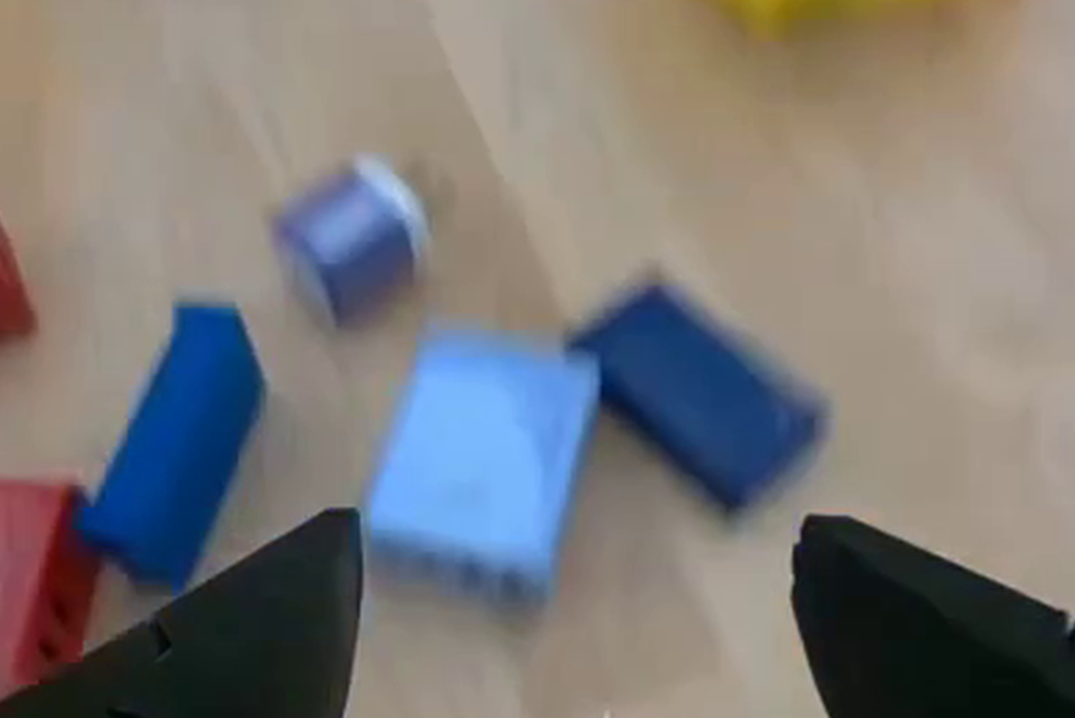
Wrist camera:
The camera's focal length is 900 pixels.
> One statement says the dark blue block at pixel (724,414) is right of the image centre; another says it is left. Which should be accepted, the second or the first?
The first.
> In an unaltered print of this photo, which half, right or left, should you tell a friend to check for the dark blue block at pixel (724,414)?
Right.
